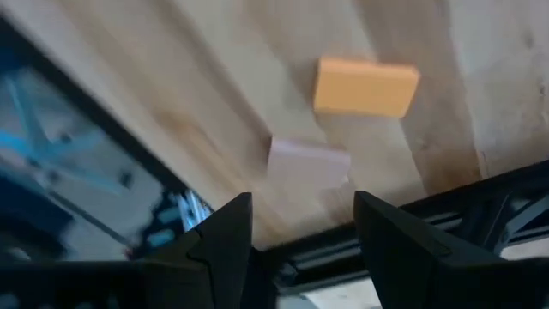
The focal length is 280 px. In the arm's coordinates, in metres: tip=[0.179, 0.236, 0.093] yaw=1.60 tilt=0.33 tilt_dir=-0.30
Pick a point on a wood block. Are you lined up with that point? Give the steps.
Wood block: at (308, 162)
Spot straight below the gripper: (311, 92)
Error right in the picture: about 0.001 m
Error up in the picture: about -0.067 m
Picture right, in the arm's axes = (cos(yaw), sin(yaw)) = (cos(1.60), sin(1.60)) = (-0.029, 1.000)
Picture up, in the arm's axes = (-sin(yaw), cos(yaw)) = (-1.000, -0.029)
Move = error right * picture right + error up * picture up = 0.001 * (-0.029, 1.000) + (-0.067) * (-1.000, -0.029) = (0.067, 0.003) m
New position = tip + move = (0.179, 0.236) + (0.067, 0.003) = (0.246, 0.239) m
Length of the move = sqrt(0.067^2 + 0.003^2) = 0.067 m
Lined up (within 0.02 m)? 0.067 >= 0.02, so no
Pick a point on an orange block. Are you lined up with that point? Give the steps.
Orange block: at (365, 86)
Spot straight below the gripper: (311, 92)
Error right in the picture: about 0.033 m
Error up in the picture: about 0.007 m
Picture right, in the arm's axes = (cos(yaw), sin(yaw)) = (cos(1.60), sin(1.60)) = (-0.029, 1.000)
Picture up, in the arm's axes = (-sin(yaw), cos(yaw)) = (-1.000, -0.029)
Move = error right * picture right + error up * picture up = 0.033 * (-0.029, 1.000) + 0.007 * (-1.000, -0.029) = (-0.008, 0.033) m
New position = tip + move = (0.179, 0.236) + (-0.008, 0.033) = (0.171, 0.269) m
Length of the move = sqrt((-0.008)^2 + 0.033^2) = 0.034 m
Lined up (within 0.02 m)? 0.034 >= 0.02, so no
